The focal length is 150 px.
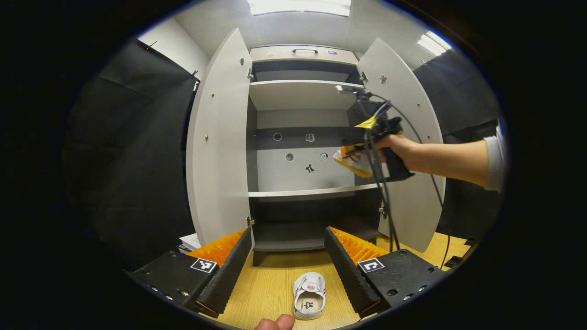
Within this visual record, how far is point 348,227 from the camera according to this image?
1.604 feet

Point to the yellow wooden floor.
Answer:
(270,294)

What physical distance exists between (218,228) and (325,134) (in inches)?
23.98

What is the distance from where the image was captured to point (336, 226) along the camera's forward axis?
51.8 cm

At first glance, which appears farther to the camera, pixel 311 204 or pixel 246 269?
pixel 311 204

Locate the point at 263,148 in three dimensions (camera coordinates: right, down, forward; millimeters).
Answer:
(-132, -102, 655)

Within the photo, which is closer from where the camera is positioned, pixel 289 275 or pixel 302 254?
pixel 289 275

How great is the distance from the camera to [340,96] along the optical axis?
0.520 m

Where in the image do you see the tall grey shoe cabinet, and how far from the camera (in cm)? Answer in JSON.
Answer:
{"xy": [302, 137], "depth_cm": 65.6}

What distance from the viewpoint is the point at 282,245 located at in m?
0.394

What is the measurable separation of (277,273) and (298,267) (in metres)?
0.077

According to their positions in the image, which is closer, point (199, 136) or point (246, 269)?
point (199, 136)

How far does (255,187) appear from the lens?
0.567 m

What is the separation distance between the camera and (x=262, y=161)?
0.657 m

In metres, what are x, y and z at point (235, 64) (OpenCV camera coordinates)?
(-0.150, -0.309, 0.272)

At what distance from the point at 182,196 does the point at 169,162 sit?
231mm

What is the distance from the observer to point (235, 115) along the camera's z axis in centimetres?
31.9

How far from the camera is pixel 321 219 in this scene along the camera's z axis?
0.613 meters

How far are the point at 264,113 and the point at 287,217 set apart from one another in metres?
0.562
